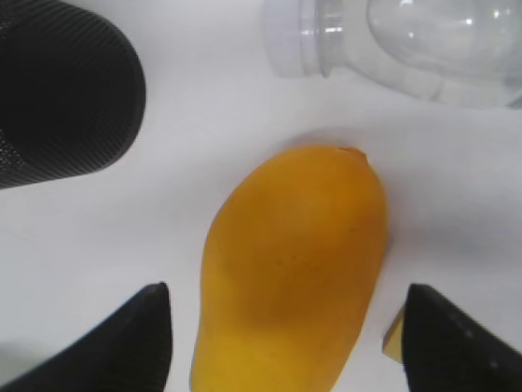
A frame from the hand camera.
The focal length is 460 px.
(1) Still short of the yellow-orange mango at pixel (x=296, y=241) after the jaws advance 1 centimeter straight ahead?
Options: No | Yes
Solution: Yes
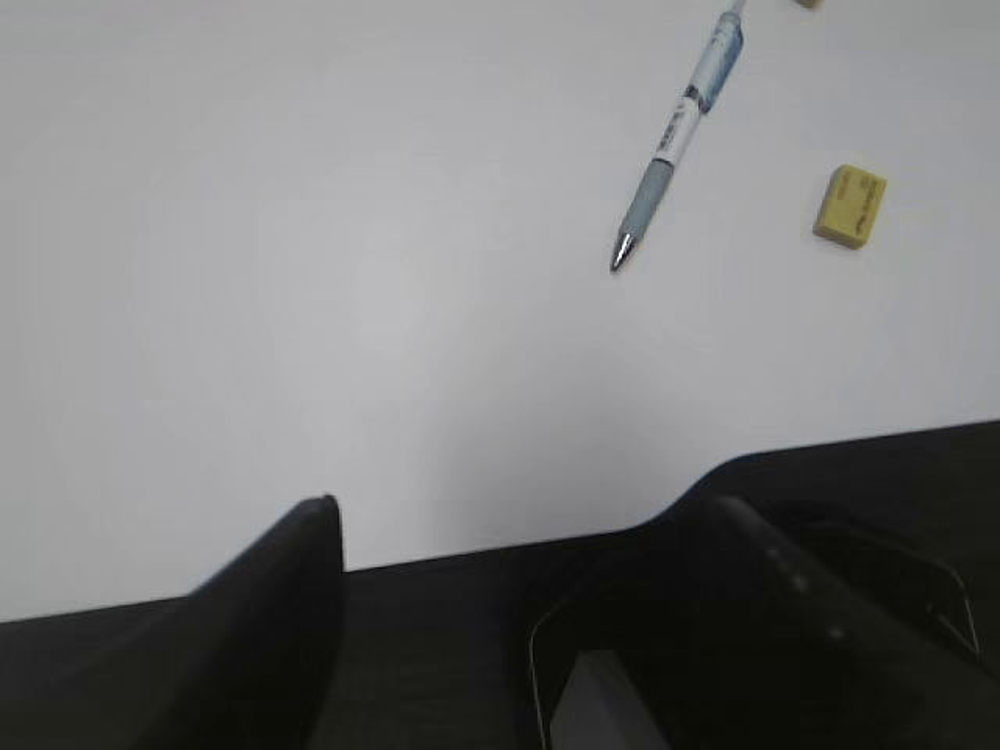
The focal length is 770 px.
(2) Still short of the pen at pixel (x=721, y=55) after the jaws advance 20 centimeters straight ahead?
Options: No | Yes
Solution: Yes
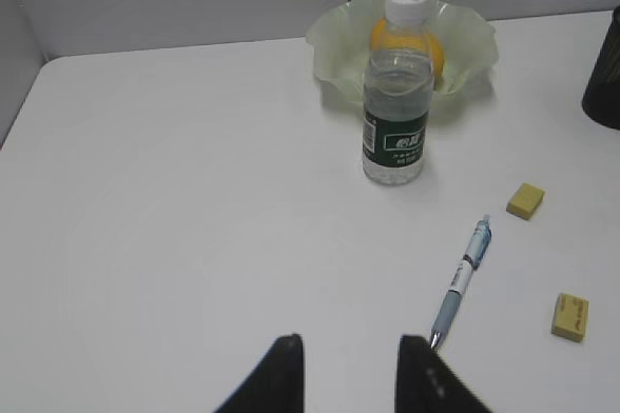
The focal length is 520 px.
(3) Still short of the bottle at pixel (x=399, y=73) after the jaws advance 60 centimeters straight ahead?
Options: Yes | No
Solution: No
